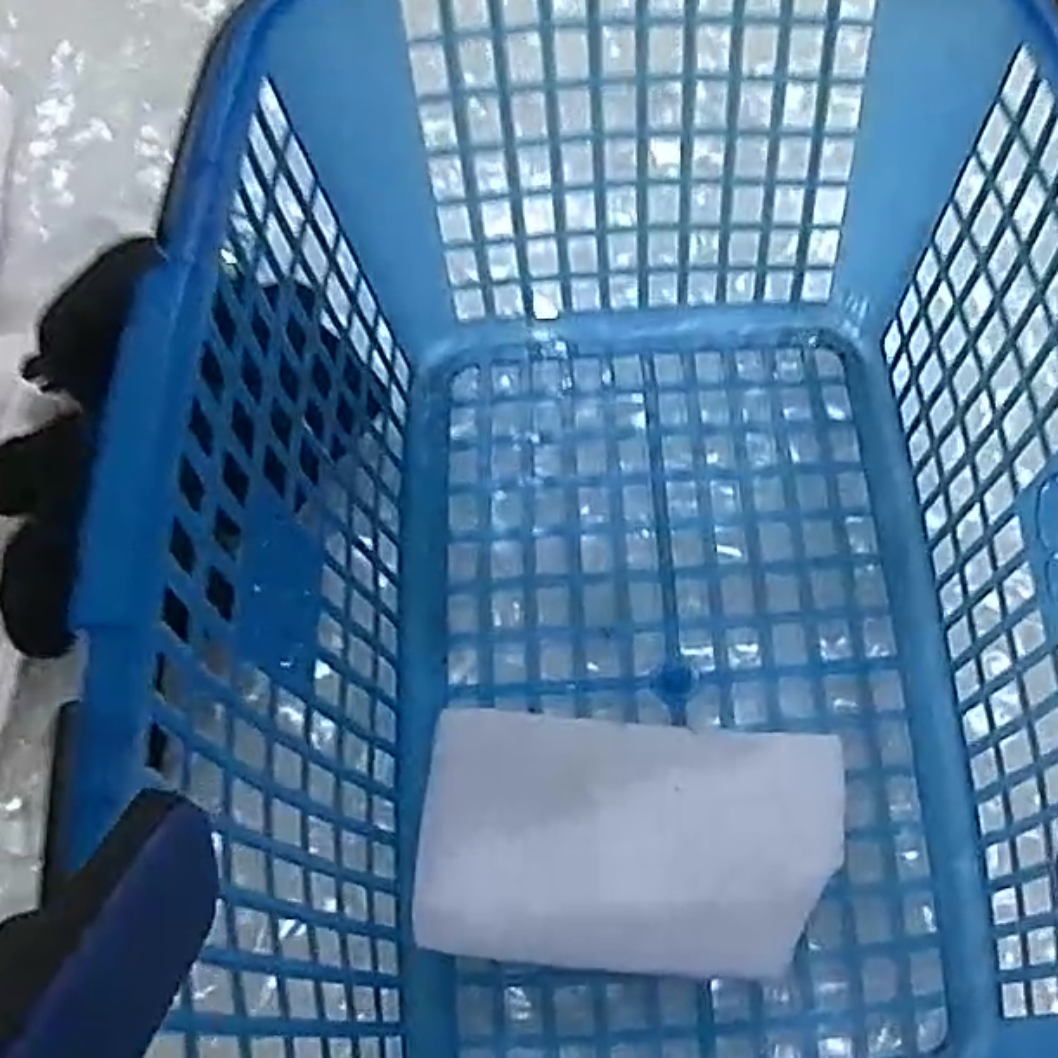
To drag the blue plastic basket @ (696, 309) toward the middle of the image, which side of it do you hold, right or left?
left
In photo terms, if a rope tied to the blue plastic basket @ (696, 309) is pulled rightwards, does the blue plastic basket @ (696, 309) move toward the centre or away from the centre?
away from the centre
